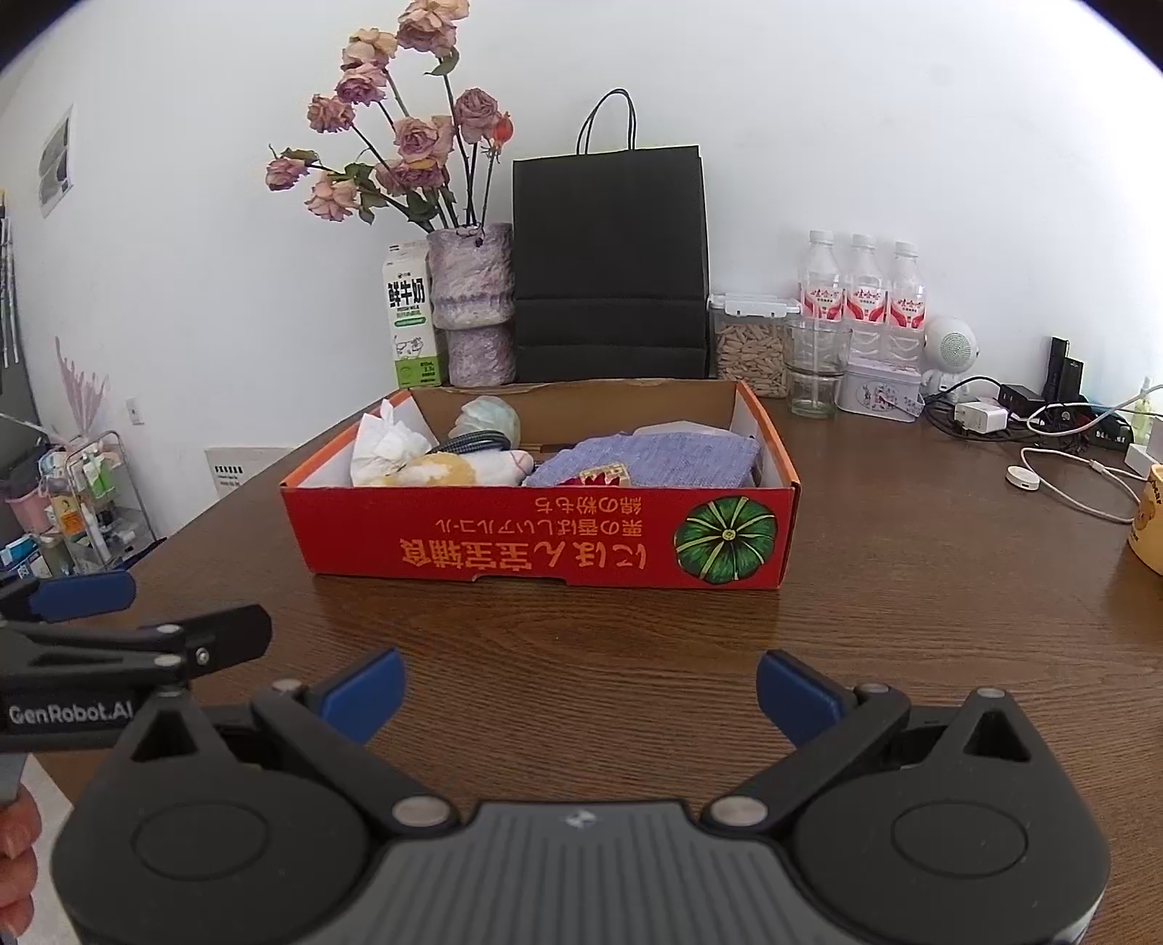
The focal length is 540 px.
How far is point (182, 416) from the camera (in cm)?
115.5
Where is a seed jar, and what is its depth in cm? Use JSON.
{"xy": [749, 346], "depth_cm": 63.3}
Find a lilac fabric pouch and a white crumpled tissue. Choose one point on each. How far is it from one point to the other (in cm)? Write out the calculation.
Lilac fabric pouch: pixel (673, 459), depth ≈ 37.6 cm
White crumpled tissue: pixel (386, 444), depth ≈ 39.5 cm
Offset in the image plane ≈ 21.5 cm
Depth offset = 39.5 − 37.6 = 1.9 cm
Total distance = √(offset in the image plane² + depth offset²) = √(21.5² + 1.9²) = 21.6 cm
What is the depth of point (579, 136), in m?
0.58
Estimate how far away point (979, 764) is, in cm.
5.4
